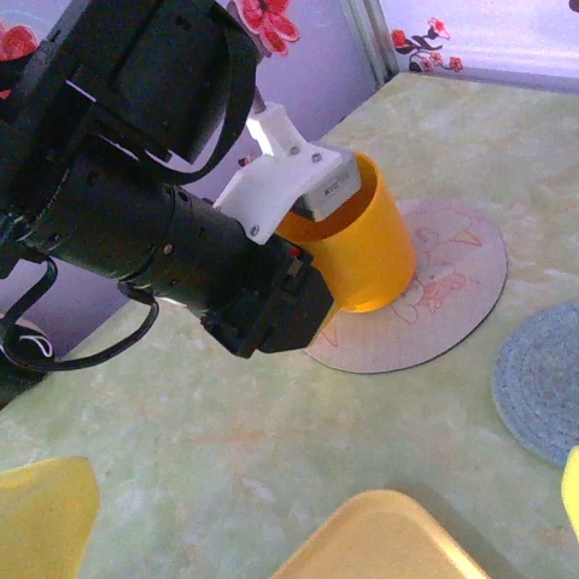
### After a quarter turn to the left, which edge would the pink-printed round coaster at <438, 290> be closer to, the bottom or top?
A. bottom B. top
B

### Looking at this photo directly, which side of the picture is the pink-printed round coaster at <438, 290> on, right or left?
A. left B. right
B

